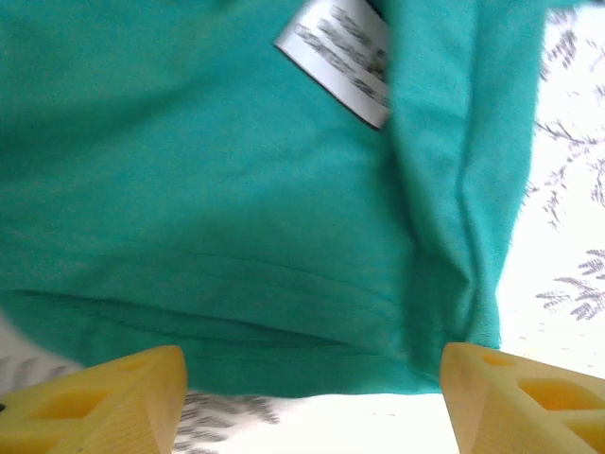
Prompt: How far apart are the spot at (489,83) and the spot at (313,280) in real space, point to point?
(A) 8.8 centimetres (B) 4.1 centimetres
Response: A

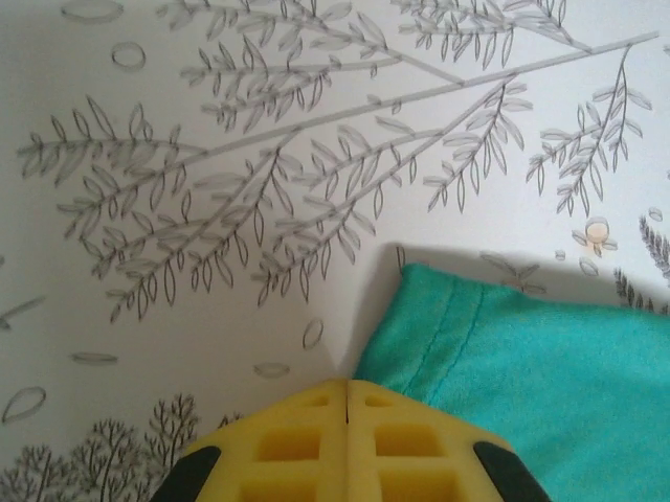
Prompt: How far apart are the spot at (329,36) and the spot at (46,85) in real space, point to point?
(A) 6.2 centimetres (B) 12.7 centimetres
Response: A

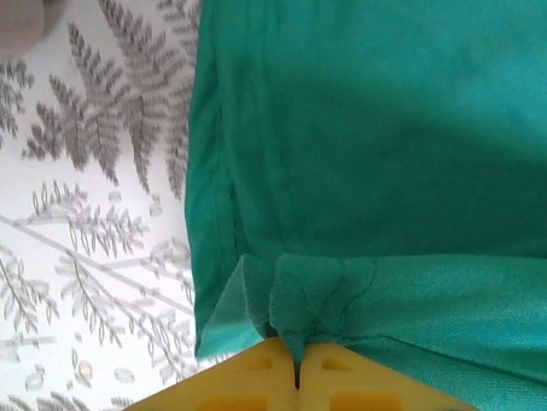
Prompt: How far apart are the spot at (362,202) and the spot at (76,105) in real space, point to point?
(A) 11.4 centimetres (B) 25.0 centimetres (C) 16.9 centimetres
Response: A

